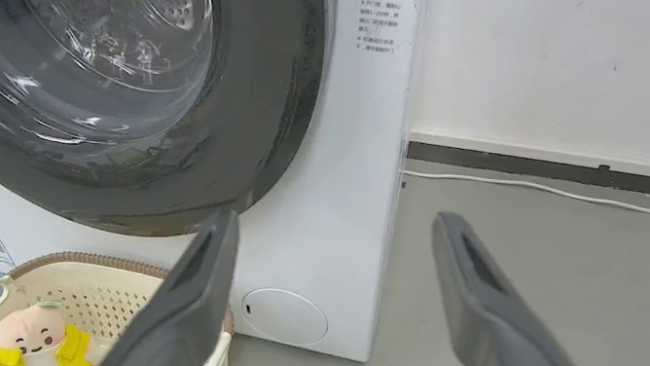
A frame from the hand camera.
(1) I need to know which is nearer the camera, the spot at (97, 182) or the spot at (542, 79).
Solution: The spot at (97, 182).
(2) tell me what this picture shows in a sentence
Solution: a gripper's two grey fingers are in front of a white front-loading washing machine, with a cream basket holding a smiling plush toy at the lower left and a white cable along the floor by the wall.
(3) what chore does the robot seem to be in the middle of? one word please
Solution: laundry
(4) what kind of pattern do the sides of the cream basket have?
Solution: they're covered in rows of little holes.
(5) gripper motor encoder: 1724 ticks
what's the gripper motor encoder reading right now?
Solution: the gripper motor encoder reads 1724 ticks.
